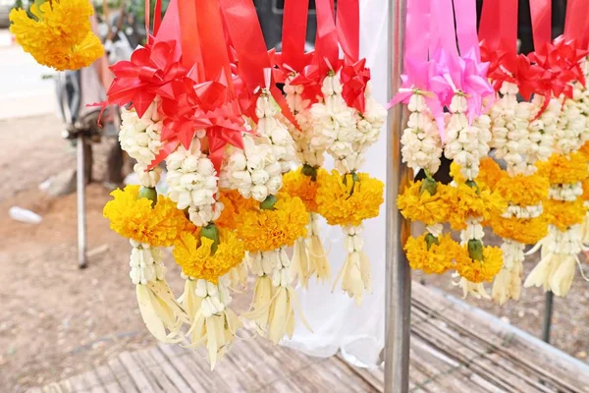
Less than 0.5 m between the lens and the marigold flower cluster at column 273, row 224? Yes or no?
No
Please give distance of the yellow garland tassel at column 147, row 256 from the flower garland at column 268, row 220.
Estimated: 0.100 m.
Judge whether the yellow marigold flower at column 145, row 217 lies more than 0.3 m away from the camera. Yes or no?
Yes
How far is the orange marigold flower at column 204, row 257 from the yellow marigold flower at column 145, row 217?
It comes to 0.054 m.
How long would a straight line from the point at column 421, row 93 to the marigold flower cluster at column 273, row 224 be?
I get 0.167 m.
What's the range from the camera to the yellow garland tassel at column 147, row 256?
The camera is 0.687 m from the yellow garland tassel at column 147, row 256.
how far is it the point at column 329, row 64 to the point at column 176, row 132
The distance is about 0.145 m.
